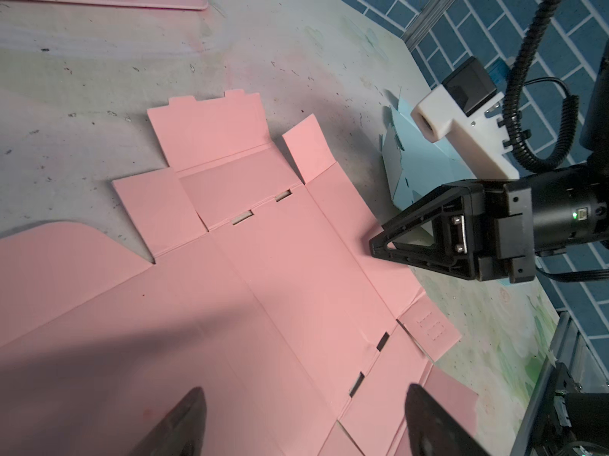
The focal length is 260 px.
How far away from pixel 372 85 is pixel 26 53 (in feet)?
1.40

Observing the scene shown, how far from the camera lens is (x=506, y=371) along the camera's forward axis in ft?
1.04

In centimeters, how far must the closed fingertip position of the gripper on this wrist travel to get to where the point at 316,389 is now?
9.0

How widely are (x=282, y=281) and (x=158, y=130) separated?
0.13m

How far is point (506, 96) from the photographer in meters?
0.18

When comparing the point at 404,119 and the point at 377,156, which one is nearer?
the point at 377,156

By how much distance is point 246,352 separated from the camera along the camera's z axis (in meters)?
0.15

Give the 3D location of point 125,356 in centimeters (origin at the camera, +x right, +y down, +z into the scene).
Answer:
(-8.9, 6.0, 12.3)

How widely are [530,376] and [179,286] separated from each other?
1.533ft

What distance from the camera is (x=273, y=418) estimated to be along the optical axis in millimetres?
146

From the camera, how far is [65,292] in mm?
122

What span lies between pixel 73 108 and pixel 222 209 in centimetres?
10.4

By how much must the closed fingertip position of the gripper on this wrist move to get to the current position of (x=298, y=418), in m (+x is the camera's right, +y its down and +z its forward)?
(-0.003, 0.054, 0.063)

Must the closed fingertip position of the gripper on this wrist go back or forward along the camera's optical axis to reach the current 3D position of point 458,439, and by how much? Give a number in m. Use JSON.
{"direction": "back", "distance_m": 0.027}

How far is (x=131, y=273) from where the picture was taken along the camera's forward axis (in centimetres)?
14.1

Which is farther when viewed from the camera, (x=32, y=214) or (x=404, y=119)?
(x=404, y=119)

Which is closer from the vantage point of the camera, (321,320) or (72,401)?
(72,401)

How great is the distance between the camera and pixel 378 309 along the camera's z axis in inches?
8.93

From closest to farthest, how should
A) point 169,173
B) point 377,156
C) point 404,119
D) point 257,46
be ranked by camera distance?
point 169,173 → point 257,46 → point 377,156 → point 404,119

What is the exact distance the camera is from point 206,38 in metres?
0.27

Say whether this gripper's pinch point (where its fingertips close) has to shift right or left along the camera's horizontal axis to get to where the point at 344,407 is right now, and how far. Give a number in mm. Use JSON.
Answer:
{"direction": "right", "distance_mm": 29}

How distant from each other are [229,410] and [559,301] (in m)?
0.74

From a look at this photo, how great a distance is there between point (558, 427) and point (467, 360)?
167mm

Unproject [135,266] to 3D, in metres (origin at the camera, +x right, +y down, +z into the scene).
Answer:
(-0.095, 0.020, 0.143)

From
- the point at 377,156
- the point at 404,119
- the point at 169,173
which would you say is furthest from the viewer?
the point at 404,119

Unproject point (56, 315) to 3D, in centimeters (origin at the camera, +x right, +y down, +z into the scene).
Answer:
(-11.6, 3.8, 11.7)

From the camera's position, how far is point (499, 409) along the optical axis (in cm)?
27.6
